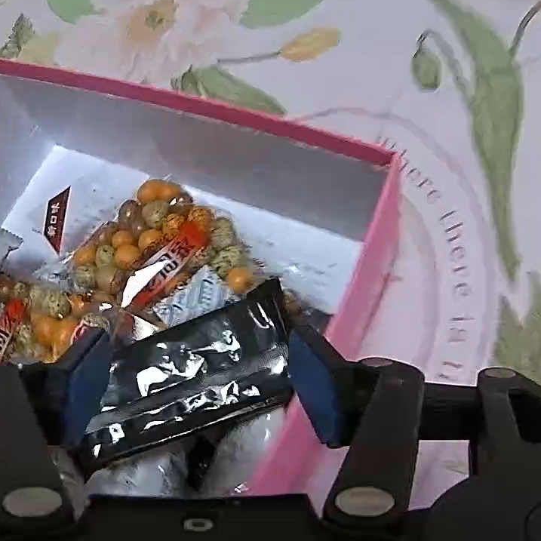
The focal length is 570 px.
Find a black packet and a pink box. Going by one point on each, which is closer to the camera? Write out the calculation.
Black packet: pixel (214, 369), depth ≈ 26.3 cm
Pink box: pixel (311, 198), depth ≈ 31.8 cm
Depths: 26.3 < 31.8
Answer: black packet
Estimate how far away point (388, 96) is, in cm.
38.4
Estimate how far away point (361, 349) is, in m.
0.307
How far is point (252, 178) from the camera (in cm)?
33.4
